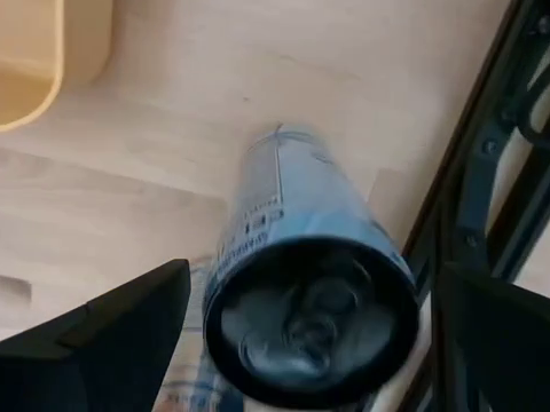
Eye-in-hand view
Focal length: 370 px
the dark-topped can at (307, 309) vs the surface at (169, 82) nearer: dark-topped can at (307, 309)
the surface at (149, 254) to the surface at (339, 325) depth separation (inches): 6.0
depth excess of the surface at (128, 207) over the surface at (479, 129) (inches): 1.5
the surface at (486, 150) distance from lens (inches): 8.1
range to the surface at (70, 131) (inches): 8.8
the surface at (169, 82) → the dark-topped can at (307, 309) length (inches): 6.5
direct distance the surface at (479, 129)–the surface at (128, 207) (inches): 8.6
the surface at (149, 254) ↔ the surface at (70, 131) distance (inches): 3.7
